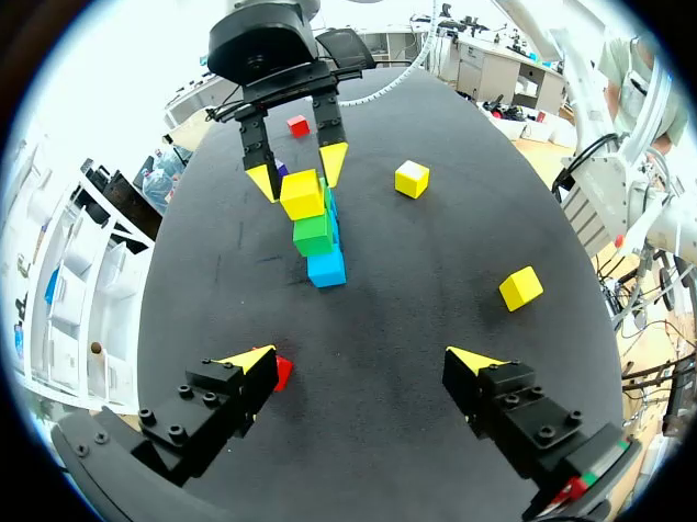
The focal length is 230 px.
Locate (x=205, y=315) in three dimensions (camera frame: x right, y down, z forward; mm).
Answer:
(-174, 65, 237)

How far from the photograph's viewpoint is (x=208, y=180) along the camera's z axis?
0.370 meters

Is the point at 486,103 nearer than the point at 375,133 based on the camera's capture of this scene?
No

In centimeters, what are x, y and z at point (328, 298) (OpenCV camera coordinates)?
(-2.0, 3.7, 22.5)

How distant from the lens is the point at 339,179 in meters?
0.301

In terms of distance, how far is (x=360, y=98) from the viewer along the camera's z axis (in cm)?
42.9

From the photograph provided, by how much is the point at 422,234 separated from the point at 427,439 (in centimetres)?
20.8

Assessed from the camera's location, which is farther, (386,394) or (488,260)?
(488,260)

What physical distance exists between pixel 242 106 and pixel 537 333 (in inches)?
14.08

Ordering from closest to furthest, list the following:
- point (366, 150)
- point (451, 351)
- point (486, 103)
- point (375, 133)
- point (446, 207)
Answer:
point (451, 351), point (446, 207), point (366, 150), point (375, 133), point (486, 103)

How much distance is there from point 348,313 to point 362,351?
0.129ft

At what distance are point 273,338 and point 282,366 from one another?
35 mm

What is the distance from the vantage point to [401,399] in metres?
0.170

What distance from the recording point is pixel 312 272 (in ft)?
0.683

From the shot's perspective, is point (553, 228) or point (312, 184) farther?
point (553, 228)

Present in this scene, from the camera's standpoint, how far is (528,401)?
0.046 meters

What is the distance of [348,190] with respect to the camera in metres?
0.289

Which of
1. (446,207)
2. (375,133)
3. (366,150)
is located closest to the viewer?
(446,207)

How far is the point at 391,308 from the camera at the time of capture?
21.1cm

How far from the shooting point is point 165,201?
1.501 m

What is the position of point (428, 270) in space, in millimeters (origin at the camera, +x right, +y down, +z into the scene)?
(80, 9, 222)

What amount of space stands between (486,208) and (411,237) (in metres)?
0.111

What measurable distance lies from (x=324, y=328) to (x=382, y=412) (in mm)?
96
